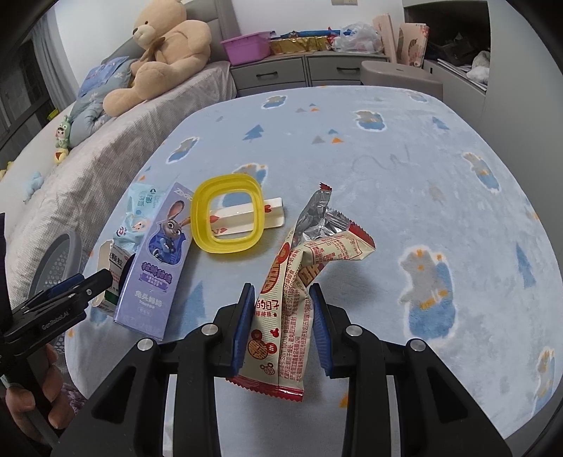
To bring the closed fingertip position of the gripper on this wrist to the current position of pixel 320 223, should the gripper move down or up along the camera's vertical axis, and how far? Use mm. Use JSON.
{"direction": "up", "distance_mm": 43}

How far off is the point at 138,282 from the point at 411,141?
37.6 cm

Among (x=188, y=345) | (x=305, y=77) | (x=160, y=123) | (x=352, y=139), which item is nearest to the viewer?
(x=188, y=345)

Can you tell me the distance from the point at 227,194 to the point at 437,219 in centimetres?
23.7

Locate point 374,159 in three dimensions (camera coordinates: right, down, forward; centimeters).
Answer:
(11.7, -9.6, 24.4)

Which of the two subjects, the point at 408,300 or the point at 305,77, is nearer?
the point at 408,300

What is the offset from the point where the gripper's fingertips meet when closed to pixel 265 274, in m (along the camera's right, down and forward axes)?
(-0.015, -0.004, 0.051)

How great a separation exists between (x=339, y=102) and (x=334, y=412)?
483 millimetres

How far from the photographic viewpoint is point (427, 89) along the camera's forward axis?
17.52 inches

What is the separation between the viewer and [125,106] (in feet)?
2.526

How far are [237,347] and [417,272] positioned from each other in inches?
6.04

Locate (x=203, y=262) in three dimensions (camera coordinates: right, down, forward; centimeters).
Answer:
(-7.6, 2.6, 19.9)

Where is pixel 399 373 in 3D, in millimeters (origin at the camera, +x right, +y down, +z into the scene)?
(44, 52, 60)

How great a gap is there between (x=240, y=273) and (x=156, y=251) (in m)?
0.078

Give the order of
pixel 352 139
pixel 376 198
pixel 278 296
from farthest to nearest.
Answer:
pixel 352 139
pixel 376 198
pixel 278 296

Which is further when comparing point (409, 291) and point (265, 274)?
point (265, 274)

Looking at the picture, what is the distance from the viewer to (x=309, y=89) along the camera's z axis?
45.0 cm

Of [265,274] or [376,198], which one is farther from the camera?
[376,198]

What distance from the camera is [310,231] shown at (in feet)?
0.397

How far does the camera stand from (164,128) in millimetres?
684

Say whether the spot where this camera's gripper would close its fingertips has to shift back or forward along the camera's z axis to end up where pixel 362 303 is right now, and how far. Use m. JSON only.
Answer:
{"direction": "forward", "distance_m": 0.021}

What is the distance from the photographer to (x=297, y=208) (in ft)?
0.713

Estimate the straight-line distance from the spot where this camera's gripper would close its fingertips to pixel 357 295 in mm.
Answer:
63

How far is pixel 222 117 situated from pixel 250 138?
0.162 metres

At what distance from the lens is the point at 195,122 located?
45.2 centimetres

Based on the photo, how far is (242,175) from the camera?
19.1 cm

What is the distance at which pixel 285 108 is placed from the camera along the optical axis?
0.385m
